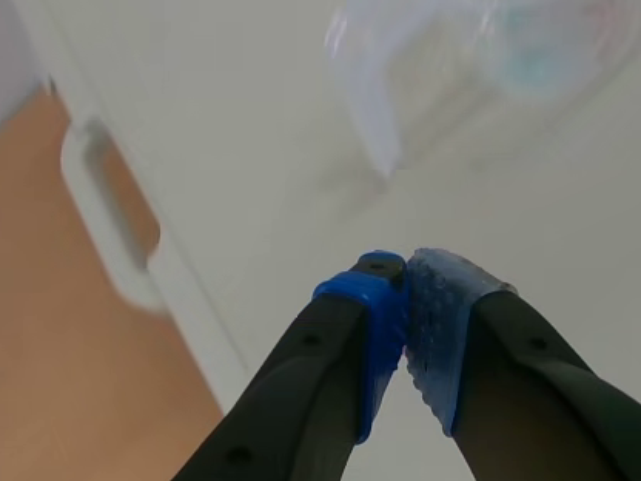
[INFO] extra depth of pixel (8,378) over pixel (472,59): 36.3 cm
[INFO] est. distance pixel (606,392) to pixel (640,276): 16.0 cm
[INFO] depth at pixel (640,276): 21.9 cm
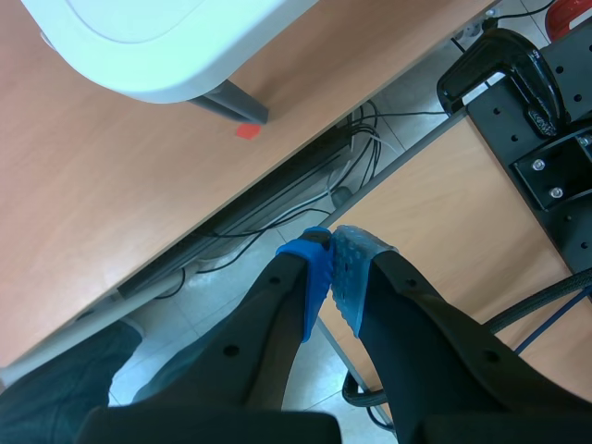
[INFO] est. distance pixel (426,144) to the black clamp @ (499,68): 9.4 cm
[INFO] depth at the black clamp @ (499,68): 34.0 cm
